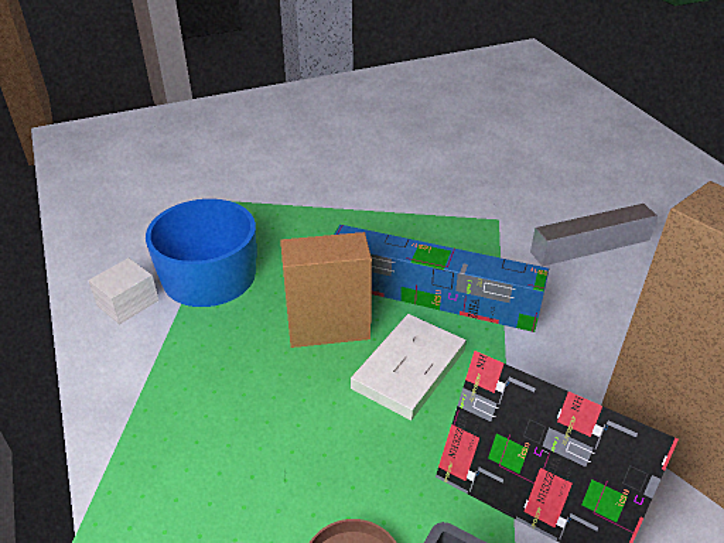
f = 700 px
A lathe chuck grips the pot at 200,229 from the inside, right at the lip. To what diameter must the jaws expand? 9.6 cm
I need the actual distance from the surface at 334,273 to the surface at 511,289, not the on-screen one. 16.4 cm
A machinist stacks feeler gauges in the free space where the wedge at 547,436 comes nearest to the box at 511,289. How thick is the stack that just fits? 13.6 cm
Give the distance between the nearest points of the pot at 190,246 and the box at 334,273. 5.5 cm
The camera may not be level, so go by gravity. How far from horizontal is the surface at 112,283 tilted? 0 deg
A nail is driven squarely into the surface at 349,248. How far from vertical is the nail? 0 deg
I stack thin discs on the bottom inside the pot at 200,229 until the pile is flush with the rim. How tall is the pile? 5.6 cm
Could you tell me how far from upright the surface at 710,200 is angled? 90 deg
